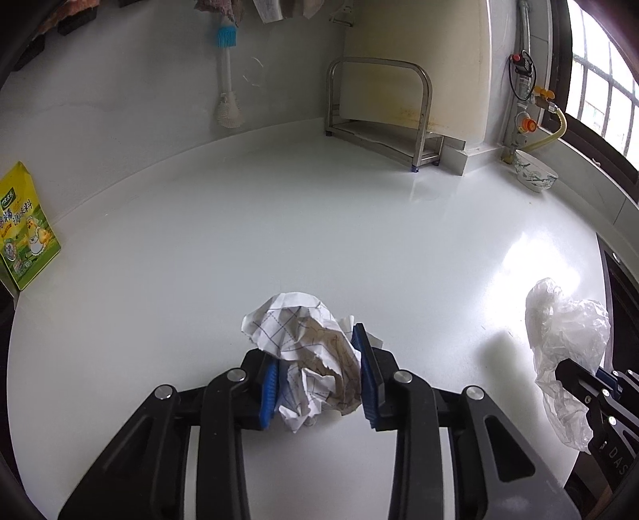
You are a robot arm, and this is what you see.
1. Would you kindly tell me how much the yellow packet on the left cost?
Sorry, I can't tell its price.
2. If I'm looking through this camera, how far away is the point seen at [307, 344] (centimetres)?
8.9 cm
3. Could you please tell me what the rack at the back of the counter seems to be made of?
It seems to be made of shiny metal.
4. distance from the spot at pixel [362, 69] to the spot at pixel [337, 144] (centimetres)?
15.0 cm
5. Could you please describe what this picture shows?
A black gripper with blue pads holds a crumpled white item with dark grid lines above a glossy white countertop, with a metal rack, a yellow packet, a small bowl and a second gripper holding clear plastic around it.
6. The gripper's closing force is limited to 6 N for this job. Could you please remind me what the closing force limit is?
The closing force limit is 6 N.
